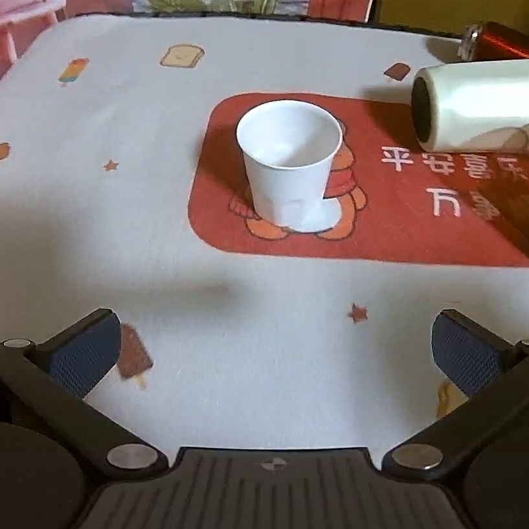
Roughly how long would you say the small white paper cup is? 8.6 cm.
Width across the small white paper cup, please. 5.1 cm.
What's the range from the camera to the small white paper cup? 32.1 cm.
